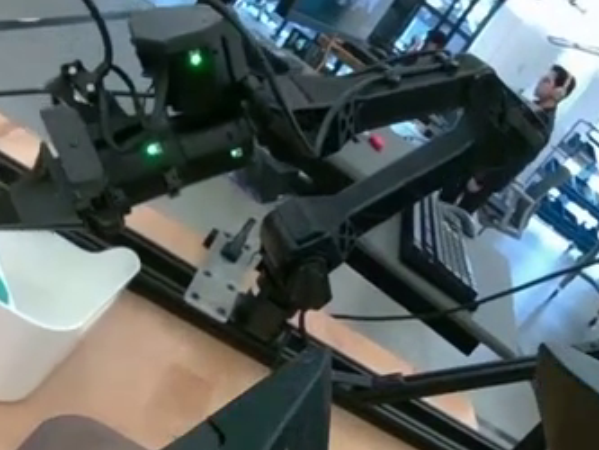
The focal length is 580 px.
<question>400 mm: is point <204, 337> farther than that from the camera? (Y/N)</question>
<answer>Y</answer>
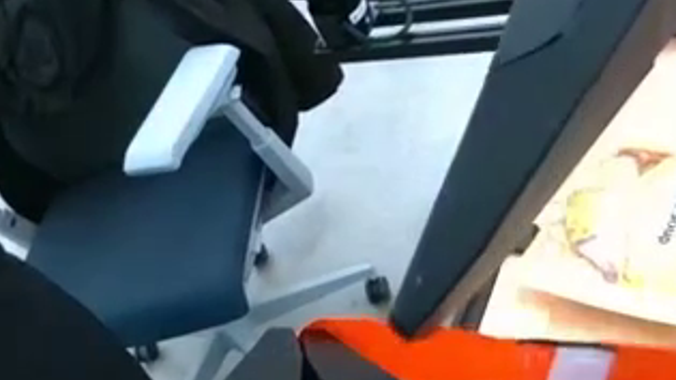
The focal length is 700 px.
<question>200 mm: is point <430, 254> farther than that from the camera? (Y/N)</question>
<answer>N</answer>
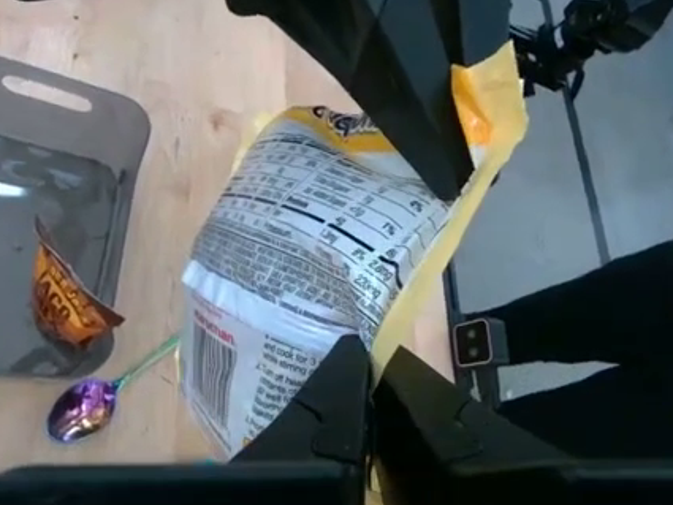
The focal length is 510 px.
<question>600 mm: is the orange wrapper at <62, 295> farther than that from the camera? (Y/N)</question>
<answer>N</answer>
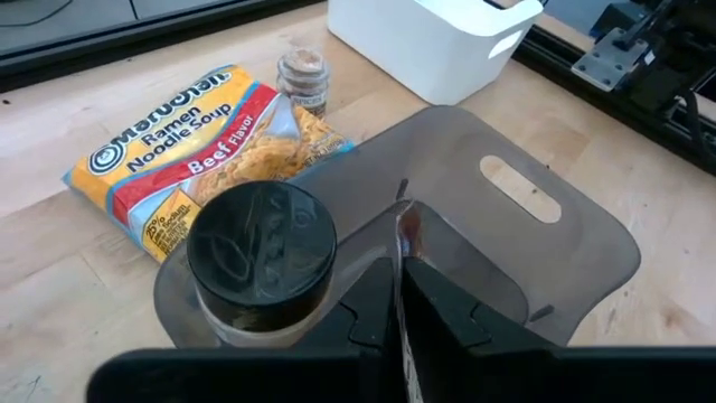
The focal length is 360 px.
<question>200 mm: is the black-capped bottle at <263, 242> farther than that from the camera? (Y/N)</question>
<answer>N</answer>
